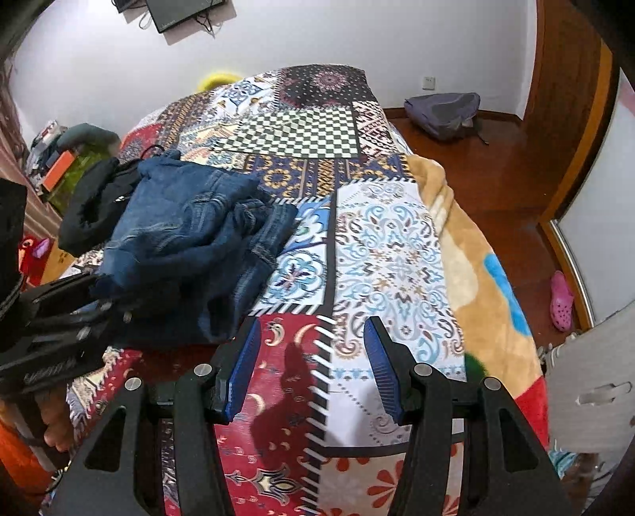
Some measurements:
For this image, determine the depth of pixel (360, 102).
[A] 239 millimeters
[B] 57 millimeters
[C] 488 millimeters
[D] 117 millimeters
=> [C]
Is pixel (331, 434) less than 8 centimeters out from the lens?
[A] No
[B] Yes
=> [A]
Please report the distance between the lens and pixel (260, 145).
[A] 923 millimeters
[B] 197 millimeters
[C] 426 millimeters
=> [C]
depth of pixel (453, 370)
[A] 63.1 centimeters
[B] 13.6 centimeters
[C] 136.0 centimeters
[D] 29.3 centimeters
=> [B]
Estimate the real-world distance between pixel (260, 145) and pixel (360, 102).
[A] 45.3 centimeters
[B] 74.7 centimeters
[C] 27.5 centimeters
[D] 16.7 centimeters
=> [C]
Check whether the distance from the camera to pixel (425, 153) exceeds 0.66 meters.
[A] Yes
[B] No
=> [A]
